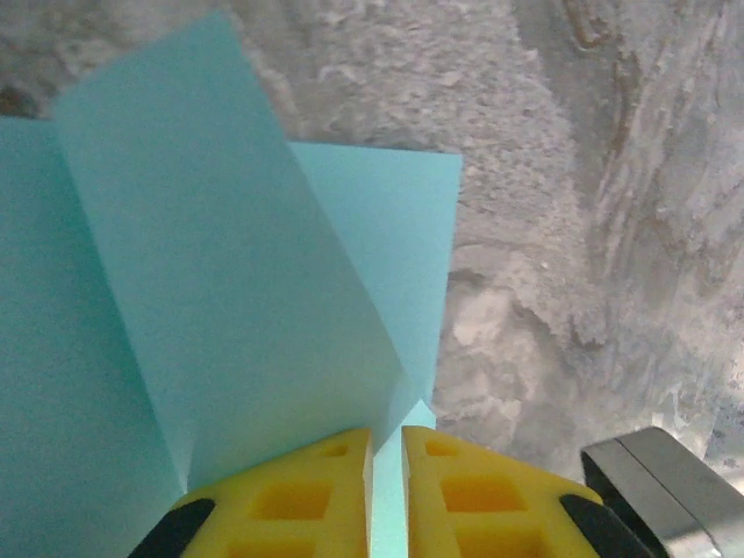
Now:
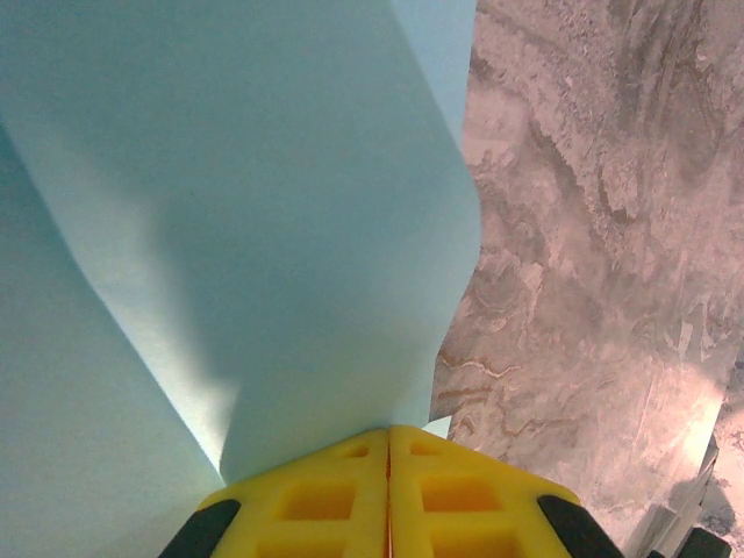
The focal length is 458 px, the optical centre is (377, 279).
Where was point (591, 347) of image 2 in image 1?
[564, 451]
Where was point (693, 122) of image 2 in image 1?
[656, 258]
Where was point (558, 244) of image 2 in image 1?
[535, 381]
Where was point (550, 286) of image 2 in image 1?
[527, 413]
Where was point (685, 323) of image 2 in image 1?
[655, 413]
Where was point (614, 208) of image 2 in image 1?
[584, 341]
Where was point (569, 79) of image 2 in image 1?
[545, 264]
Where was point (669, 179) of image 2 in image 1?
[635, 306]
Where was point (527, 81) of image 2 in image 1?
[511, 276]
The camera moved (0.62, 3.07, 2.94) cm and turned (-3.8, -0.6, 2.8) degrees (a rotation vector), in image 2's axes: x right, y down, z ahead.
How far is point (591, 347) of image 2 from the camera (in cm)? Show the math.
Match in image 1: (564, 451)
Lens distortion: small
With the camera's turn undone = (564, 451) rotated by (3.8, 0.6, -2.8) degrees = (573, 409)
Disparity in y = 409 - 347 = 62 px
Pixels from centre = 409 - 279 = 130 px
Depth = (focal length × move down - pixels from centre × move ahead) / disparity = (458 × 3.07 - 130 × 2.94) / 62 = (1406.06 - 382.2) / 62 = 1023.86 / 62 = 16.5 cm
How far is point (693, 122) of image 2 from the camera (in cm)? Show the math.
Match in image 1: (656, 258)
Lens distortion: small
With the camera's turn undone = (656, 258) rotated by (3.8, 0.6, -2.8) degrees = (662, 213)
Disparity in y = 213 - 122 = 91 px
Pixels from centre = 213 - 279 = -66 px
Depth = (focal length × move down - pixels from centre × move ahead) / disparity = (458 × 3.07 - (-66) × 2.94) / 91 = (1406.06 - (-194.04)) / 91 = 1600.1 / 91 = 17.6 cm
